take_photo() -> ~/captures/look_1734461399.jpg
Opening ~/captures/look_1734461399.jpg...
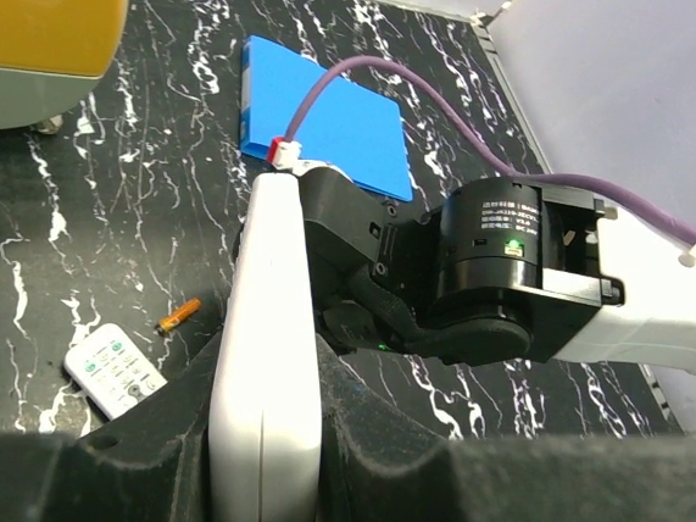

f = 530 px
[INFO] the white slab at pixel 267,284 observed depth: 0.103 meters
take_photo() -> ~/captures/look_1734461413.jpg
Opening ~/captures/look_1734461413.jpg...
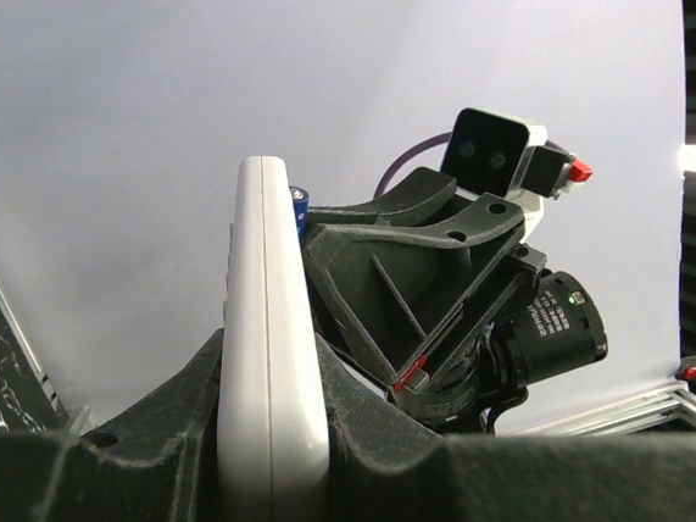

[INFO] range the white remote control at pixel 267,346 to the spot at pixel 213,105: 0.645 meters
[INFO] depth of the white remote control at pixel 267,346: 0.089 meters
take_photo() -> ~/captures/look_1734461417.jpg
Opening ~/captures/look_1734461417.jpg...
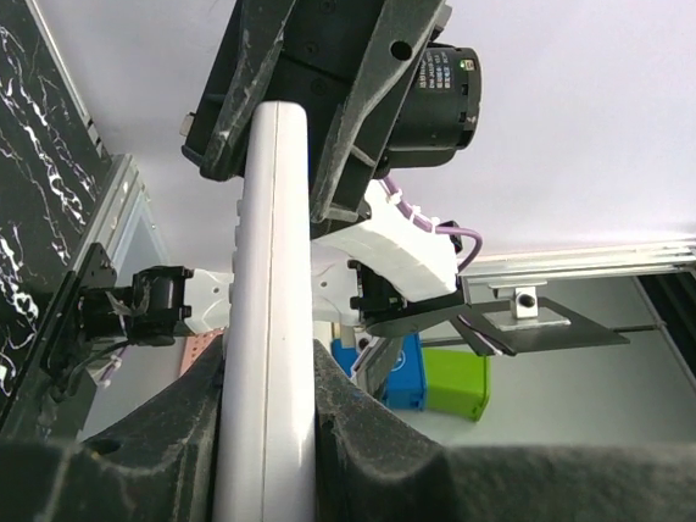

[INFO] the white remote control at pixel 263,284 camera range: 0.103 meters
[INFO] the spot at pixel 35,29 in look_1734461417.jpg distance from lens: 0.566 meters
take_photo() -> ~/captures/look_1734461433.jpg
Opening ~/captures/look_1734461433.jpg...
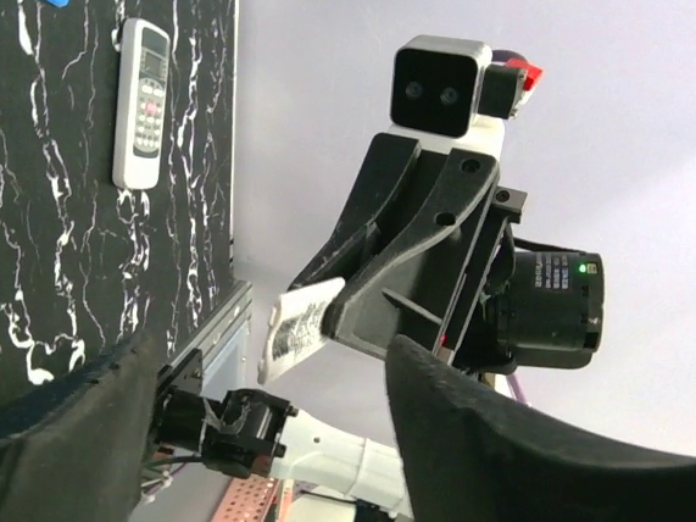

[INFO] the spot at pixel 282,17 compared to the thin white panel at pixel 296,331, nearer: the thin white panel at pixel 296,331
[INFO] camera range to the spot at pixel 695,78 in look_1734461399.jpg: 0.773 meters
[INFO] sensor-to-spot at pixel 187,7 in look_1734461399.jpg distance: 0.603 meters
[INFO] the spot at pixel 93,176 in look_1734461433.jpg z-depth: 0.391 meters
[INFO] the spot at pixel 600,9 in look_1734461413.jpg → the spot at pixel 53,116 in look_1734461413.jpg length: 0.712 meters
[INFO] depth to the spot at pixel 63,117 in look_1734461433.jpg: 0.347 meters
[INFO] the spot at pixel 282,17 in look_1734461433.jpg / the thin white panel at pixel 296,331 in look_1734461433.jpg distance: 0.625 meters
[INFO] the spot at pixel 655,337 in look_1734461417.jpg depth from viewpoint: 3.294 meters
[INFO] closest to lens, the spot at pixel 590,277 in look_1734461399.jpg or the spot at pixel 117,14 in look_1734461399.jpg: the spot at pixel 590,277 in look_1734461399.jpg
